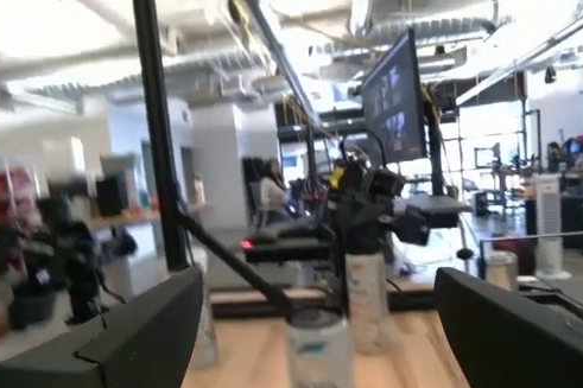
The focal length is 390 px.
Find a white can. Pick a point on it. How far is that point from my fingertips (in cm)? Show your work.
Where the fingertips would meet: pixel (325, 280), depth ≈ 10.9 cm
White can: pixel (319, 351), depth ≈ 32.0 cm
Ahead = object depth - fingertip depth = 32.0 - 10.9 = 21.1 cm
Right of the fingertips ≈ 1.6 cm
Down from the fingertips ≈ 9.5 cm
Straight-line distance = √(ahead² + right² + down²) = √(21.1² + 1.6² + 9.5²) = 23.2 cm
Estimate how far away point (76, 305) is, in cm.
84.6
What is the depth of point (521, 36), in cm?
438.3
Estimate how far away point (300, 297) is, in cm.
83.3
